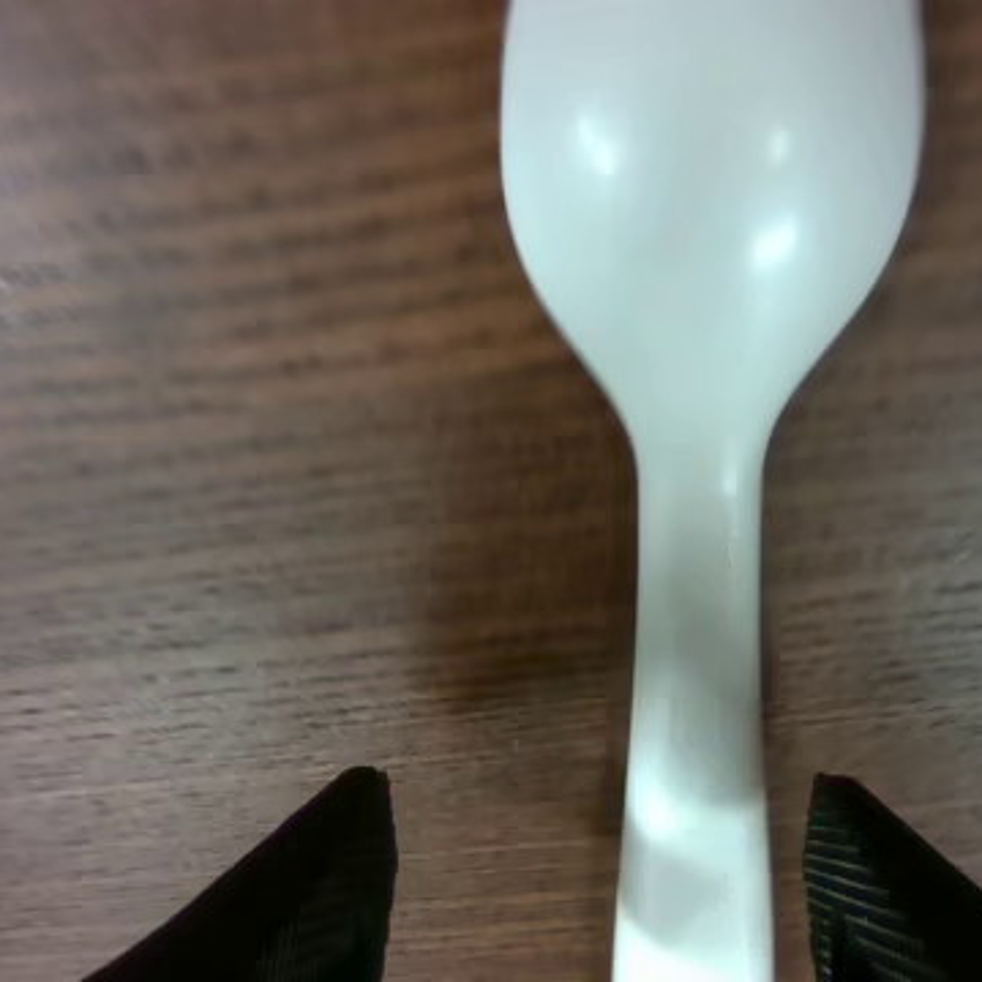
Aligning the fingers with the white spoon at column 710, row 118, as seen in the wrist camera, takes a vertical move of 69 mm up.
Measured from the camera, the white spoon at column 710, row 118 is 73 mm away.
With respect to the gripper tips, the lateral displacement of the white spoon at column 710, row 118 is 9 mm to the right.
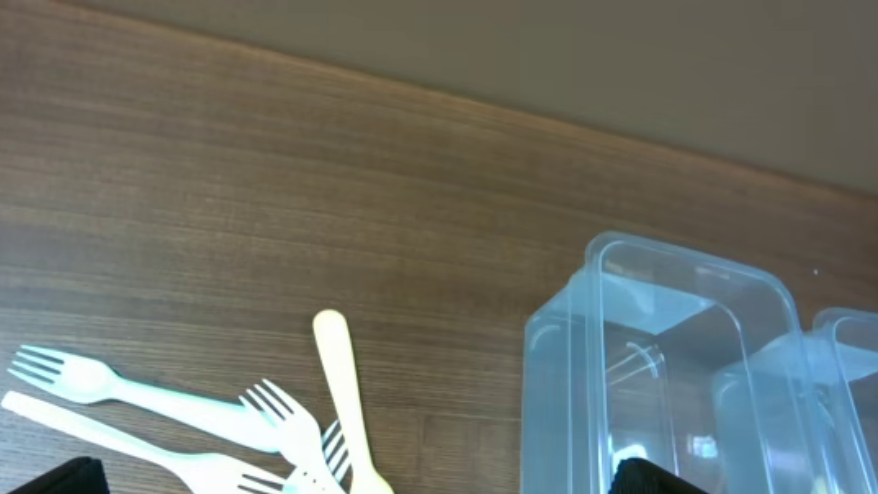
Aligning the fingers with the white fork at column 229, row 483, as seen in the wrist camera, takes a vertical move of 153 mm down.
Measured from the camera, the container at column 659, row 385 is 383 mm away.
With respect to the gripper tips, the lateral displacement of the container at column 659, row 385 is 215 mm to the right.
